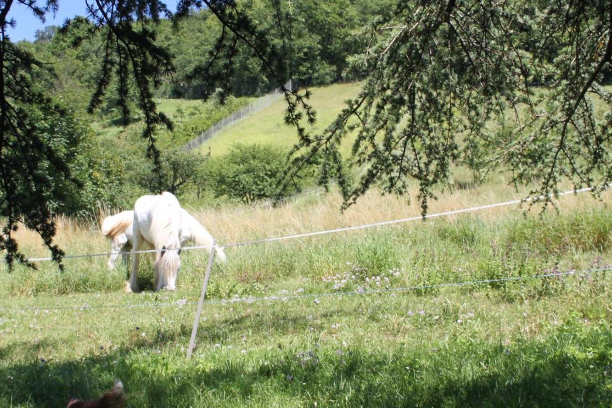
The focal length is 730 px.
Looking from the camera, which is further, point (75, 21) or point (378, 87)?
point (378, 87)

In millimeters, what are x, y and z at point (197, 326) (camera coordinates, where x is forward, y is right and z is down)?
(7507, -1128, 1276)

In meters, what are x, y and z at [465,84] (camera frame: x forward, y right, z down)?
(5.86, 1.28, -0.95)

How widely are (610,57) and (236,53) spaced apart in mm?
2578

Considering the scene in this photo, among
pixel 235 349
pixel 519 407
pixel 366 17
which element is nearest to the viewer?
pixel 519 407

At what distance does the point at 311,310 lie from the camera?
881 centimetres

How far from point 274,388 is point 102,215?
1506cm

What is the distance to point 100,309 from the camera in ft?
34.9

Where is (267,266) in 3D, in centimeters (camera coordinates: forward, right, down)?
(1216, -64, 106)

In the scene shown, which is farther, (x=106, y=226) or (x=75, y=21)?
(x=106, y=226)

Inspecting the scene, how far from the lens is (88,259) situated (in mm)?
14084

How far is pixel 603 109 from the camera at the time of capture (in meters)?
7.02

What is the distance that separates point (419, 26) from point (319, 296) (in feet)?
14.4

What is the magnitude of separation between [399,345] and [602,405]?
7.93 feet

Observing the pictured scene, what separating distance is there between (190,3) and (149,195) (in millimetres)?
9298

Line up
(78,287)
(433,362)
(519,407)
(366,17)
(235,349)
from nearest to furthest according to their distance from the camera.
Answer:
(519,407) < (433,362) < (235,349) < (366,17) < (78,287)

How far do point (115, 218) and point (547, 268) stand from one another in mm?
9275

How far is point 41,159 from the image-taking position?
4.59 meters

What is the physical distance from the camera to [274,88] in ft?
14.9

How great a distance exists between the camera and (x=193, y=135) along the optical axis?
20.6m

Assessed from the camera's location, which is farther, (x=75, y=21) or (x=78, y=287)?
(x=78, y=287)

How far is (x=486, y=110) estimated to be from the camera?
596cm

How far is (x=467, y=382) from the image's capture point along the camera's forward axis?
4588 millimetres
